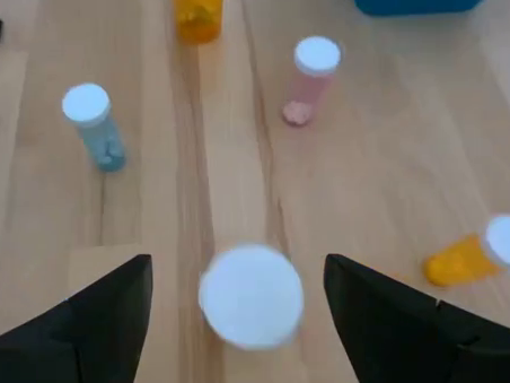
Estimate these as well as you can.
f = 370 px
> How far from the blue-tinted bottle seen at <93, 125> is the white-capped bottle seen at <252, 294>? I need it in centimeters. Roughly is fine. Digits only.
13
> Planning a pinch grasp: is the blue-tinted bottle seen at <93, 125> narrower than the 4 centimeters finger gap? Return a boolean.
True
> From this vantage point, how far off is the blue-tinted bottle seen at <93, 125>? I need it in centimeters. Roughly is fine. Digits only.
21
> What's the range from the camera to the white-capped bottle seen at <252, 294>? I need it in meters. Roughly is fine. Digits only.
0.16
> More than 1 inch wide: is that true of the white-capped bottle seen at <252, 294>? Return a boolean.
True
